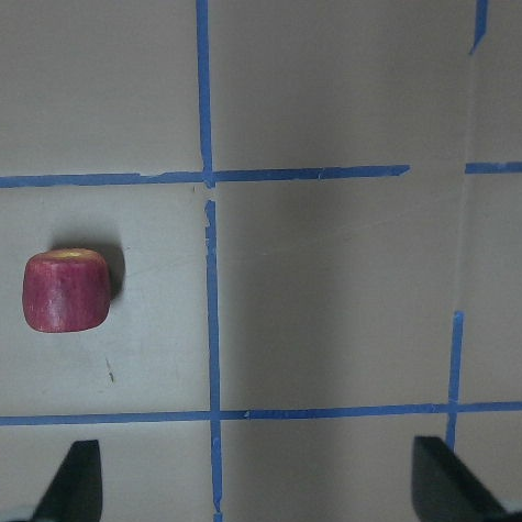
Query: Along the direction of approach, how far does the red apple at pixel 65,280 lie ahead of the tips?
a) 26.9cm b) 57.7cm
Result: a
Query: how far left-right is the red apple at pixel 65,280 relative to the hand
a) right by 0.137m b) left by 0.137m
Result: b
